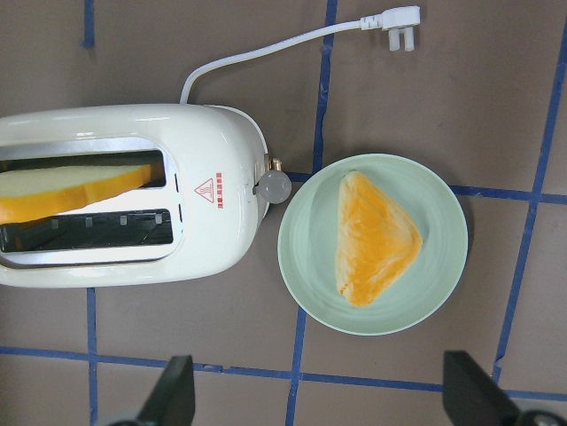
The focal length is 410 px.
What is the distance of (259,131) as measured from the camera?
0.418m

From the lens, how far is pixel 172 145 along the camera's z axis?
0.277 m

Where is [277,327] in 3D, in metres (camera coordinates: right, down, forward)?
(-0.008, 0.129, 0.473)

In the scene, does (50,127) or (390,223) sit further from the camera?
(390,223)

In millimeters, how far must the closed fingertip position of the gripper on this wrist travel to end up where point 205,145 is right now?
170

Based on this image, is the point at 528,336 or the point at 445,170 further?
the point at 528,336

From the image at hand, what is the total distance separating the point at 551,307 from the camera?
1.519 feet

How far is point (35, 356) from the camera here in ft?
1.594

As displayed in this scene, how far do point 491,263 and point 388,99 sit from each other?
0.212m

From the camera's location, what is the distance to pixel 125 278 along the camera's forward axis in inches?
11.70

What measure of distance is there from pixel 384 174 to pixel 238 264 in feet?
0.607

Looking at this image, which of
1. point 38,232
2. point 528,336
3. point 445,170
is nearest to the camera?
point 38,232

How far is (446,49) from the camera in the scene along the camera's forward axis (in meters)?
0.408

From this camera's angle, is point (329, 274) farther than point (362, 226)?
Yes

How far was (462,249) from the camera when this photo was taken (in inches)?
16.89

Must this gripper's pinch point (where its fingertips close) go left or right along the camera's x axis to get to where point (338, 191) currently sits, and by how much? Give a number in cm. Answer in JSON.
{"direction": "right", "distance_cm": 4.4}

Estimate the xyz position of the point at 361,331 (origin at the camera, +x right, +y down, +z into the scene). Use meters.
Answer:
(0.084, 0.128, 0.451)

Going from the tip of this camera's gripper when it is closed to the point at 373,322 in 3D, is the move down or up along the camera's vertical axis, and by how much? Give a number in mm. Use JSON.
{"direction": "down", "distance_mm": 62}

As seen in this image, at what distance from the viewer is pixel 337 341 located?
477 millimetres

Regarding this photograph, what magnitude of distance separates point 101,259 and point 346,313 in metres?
0.269

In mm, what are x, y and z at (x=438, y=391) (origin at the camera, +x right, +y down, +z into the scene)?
(183, 211, 488)

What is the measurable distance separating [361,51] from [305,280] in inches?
9.67

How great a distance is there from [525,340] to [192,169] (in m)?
0.429

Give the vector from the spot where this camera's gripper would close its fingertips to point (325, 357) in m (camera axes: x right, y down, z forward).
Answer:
(0.036, 0.109, 0.320)

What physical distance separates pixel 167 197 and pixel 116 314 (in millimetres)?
251

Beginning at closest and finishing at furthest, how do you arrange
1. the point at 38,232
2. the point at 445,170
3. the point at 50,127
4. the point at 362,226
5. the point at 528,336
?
the point at 50,127, the point at 38,232, the point at 362,226, the point at 445,170, the point at 528,336

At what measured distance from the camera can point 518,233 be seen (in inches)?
17.56
